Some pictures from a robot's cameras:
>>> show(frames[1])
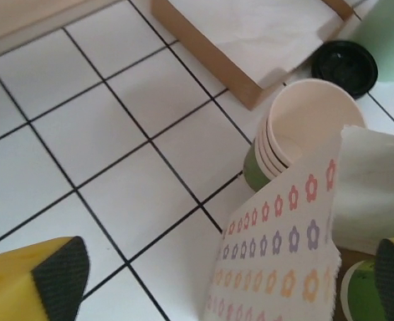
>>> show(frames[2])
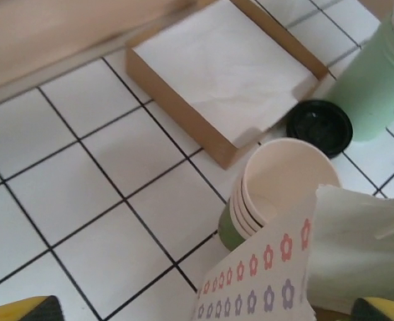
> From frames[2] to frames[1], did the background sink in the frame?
no
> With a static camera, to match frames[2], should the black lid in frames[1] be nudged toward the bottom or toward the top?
toward the bottom
